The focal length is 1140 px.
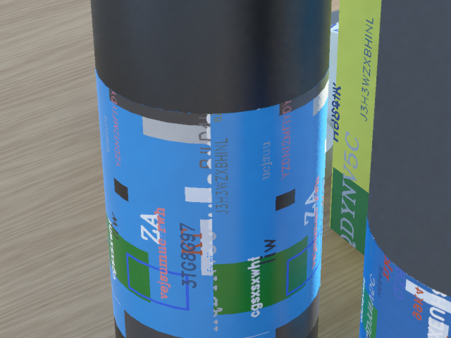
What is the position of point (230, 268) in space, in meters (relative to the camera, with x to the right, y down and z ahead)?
(0.002, 0.037, 0.424)

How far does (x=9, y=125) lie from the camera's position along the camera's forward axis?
709 mm

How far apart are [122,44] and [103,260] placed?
21.5cm

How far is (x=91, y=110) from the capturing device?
0.725 metres

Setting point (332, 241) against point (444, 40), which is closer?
point (444, 40)

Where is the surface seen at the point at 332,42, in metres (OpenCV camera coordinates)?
(0.061, -0.072, 0.650)

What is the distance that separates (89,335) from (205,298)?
0.389ft

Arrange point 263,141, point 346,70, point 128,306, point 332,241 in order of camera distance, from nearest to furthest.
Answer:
point 263,141 < point 128,306 < point 346,70 < point 332,241

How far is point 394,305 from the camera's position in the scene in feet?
1.048

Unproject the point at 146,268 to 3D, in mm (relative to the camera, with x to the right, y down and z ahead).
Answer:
(-30, 38, 434)

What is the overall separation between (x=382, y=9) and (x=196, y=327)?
7.21 inches

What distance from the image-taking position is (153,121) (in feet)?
1.304

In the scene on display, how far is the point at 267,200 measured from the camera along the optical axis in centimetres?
41.4

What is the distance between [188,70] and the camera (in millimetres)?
383

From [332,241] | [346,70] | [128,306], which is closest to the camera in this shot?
[128,306]

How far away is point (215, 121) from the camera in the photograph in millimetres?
392

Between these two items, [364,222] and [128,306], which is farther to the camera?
[364,222]

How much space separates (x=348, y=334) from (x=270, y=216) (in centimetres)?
13.4

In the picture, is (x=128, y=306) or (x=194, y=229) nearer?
(x=194, y=229)

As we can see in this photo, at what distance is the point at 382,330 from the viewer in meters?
0.329

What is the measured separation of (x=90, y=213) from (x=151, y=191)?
0.215 meters

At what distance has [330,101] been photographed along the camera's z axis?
0.669m

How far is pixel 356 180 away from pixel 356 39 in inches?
2.97
